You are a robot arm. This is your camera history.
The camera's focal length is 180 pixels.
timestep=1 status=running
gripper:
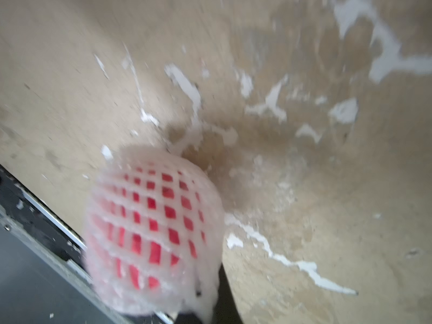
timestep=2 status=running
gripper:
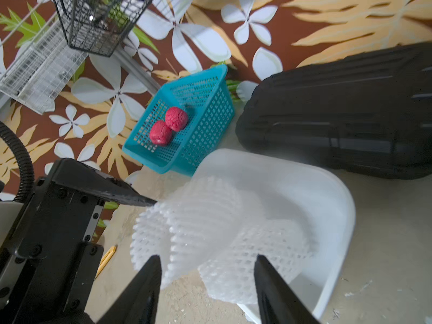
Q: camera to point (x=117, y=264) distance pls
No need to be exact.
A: Its depth is about 474 millimetres.
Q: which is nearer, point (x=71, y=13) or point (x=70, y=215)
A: Point (x=70, y=215), I think.
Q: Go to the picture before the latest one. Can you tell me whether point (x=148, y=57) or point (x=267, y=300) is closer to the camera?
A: It looks like point (x=148, y=57) is nearer.
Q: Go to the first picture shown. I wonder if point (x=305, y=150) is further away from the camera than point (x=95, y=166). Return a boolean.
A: false
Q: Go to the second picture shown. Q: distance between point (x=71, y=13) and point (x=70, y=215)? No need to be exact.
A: Straight line: 232 millimetres.
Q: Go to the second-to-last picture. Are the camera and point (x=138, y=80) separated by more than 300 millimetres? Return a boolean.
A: false
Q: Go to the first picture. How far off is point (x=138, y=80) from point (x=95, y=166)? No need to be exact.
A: That's roughly 96 millimetres.
